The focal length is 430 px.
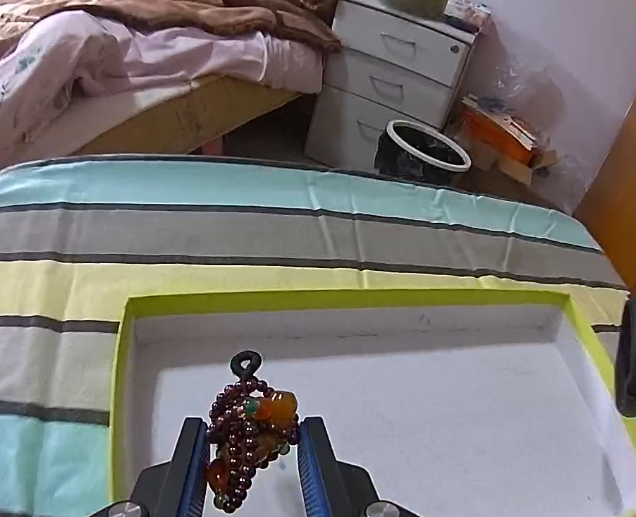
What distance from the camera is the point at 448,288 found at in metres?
0.234

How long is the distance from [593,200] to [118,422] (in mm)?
1680

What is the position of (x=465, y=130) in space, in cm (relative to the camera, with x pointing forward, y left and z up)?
(134.6, -49.4, 43.0)

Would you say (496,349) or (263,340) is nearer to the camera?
(263,340)

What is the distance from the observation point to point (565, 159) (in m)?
1.432

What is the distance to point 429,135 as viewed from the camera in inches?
47.00

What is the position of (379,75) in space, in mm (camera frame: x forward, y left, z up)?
(1188, -192, 537)

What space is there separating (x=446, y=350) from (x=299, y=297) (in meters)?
0.097

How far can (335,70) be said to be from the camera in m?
1.228

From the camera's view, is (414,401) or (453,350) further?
(453,350)

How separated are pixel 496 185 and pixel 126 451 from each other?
1.519 meters

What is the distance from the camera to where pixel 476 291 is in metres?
0.242

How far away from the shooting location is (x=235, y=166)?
0.326 meters

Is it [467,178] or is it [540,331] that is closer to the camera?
[540,331]

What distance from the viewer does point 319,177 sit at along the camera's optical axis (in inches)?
13.45

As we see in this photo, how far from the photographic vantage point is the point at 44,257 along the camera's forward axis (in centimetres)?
22.0

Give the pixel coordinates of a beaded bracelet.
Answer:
(251, 439)

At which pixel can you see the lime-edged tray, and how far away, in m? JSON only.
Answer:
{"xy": [402, 301], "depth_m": 0.227}

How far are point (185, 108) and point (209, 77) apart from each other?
9.9 centimetres
